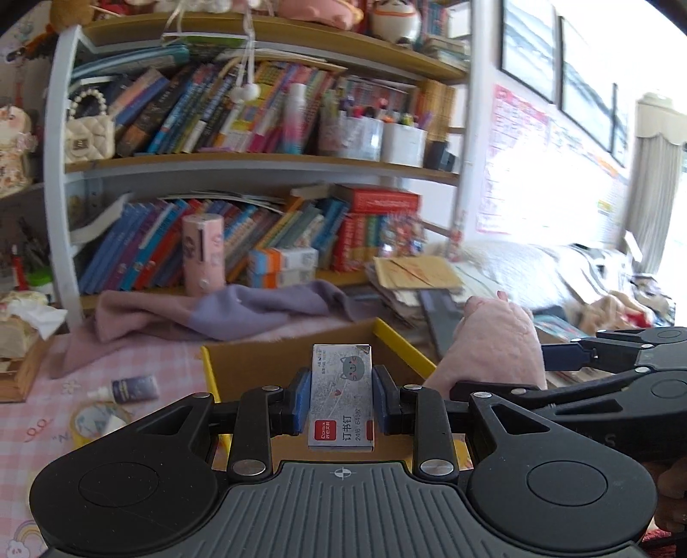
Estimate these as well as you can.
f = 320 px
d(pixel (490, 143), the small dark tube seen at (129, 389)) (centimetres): 143.5
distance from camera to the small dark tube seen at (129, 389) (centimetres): 36.1
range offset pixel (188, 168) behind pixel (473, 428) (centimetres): 50.5
